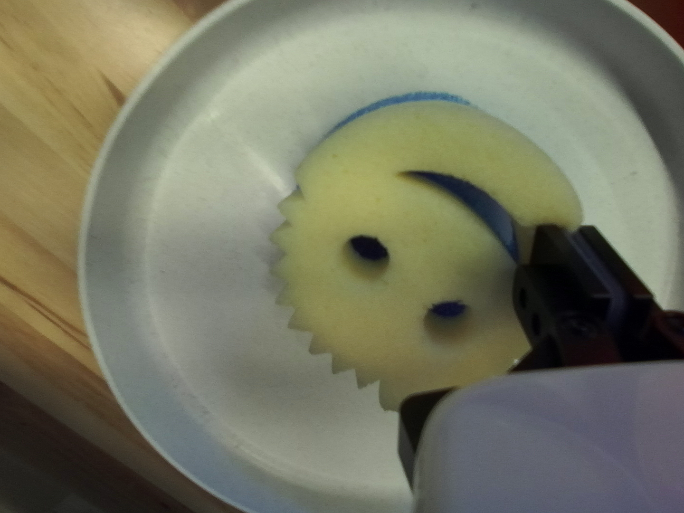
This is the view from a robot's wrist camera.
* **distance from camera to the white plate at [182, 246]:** 8.0in.
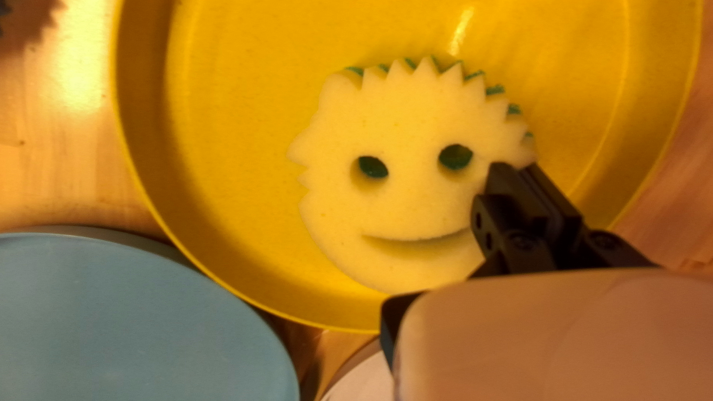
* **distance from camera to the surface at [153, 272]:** 8.9in.
